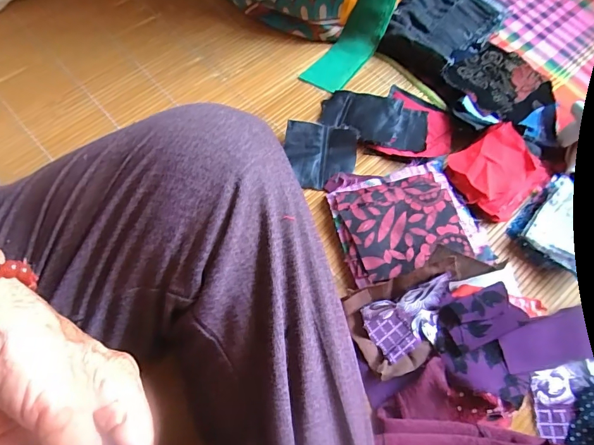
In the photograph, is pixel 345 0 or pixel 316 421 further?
pixel 345 0

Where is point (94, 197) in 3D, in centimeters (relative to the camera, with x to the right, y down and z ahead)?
(-12.3, -1.5, 24.6)

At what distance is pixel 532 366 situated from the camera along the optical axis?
1.129 feet

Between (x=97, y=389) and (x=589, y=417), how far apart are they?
1.213 feet

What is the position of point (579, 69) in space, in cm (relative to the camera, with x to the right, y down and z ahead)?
(38.7, -21.0, 55.6)

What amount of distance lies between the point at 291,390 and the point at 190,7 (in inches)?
18.23

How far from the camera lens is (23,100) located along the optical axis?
0.428 m

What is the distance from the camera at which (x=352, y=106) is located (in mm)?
436

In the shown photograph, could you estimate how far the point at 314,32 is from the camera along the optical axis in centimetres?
48.7

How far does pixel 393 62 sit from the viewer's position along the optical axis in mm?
464

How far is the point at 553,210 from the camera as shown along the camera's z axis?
390mm

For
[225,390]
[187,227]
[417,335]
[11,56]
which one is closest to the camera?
[187,227]

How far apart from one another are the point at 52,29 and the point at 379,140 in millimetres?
396

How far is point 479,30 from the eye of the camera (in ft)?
1.728

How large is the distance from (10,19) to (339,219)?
17.17 inches

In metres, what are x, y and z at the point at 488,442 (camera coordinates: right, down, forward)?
(0.151, 0.173, 0.318)

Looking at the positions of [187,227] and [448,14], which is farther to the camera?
[448,14]

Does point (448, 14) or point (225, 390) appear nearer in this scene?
point (225, 390)

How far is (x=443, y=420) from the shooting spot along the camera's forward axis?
32.8 cm

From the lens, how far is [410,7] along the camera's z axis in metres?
0.522

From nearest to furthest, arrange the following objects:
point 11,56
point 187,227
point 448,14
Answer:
point 187,227 < point 11,56 < point 448,14

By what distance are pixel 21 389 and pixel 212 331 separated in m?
0.100

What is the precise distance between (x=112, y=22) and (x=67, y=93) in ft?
0.370
